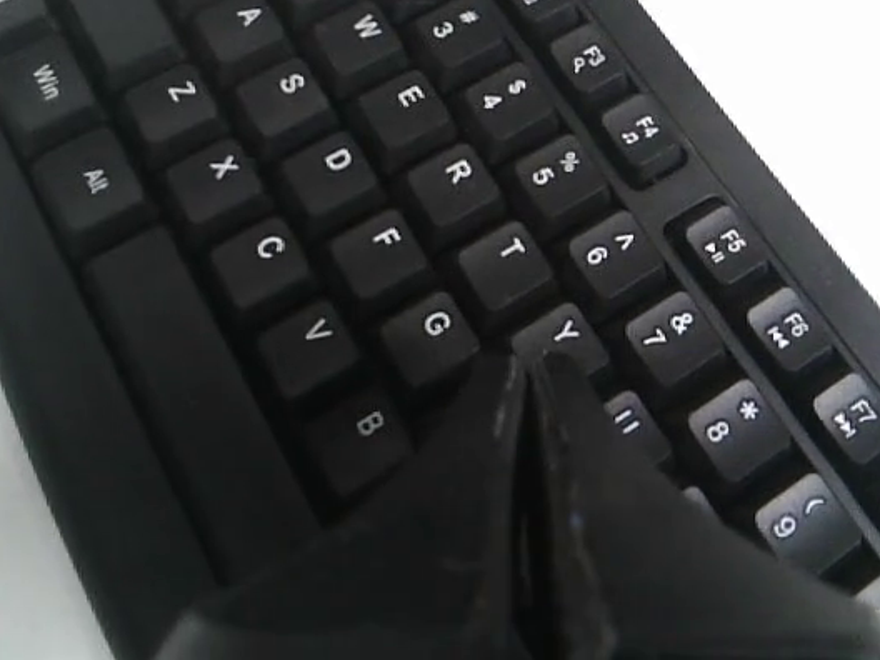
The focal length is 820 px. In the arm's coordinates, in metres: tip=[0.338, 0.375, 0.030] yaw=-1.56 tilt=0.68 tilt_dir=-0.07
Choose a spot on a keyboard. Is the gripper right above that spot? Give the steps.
Keyboard: at (327, 169)
Going straight down, the gripper lands at: (512, 464)
Gap right in the image ≈ -0.036 m
Gap up in the image ≈ 0.054 m
Image right, in the arm's axes = (cos(yaw), sin(yaw)) = (cos(-1.56), sin(-1.56)) = (0.011, -1.000)
Image up, in the arm's axes = (-sin(yaw), cos(yaw)) = (1.000, 0.011)
Move = gap right * image right + gap up * image up = -0.036 * (0.011, -1.000) + 0.054 * (1.000, 0.011) = (0.054, 0.037) m
Goal = tip + move = (0.338, 0.375) + (0.054, 0.037) = (0.392, 0.412) m
Distance to move = sqrt(0.054^2 + 0.037^2) = 0.065 m
Lined up (within 0.02 m)? 0.065 >= 0.02, so no
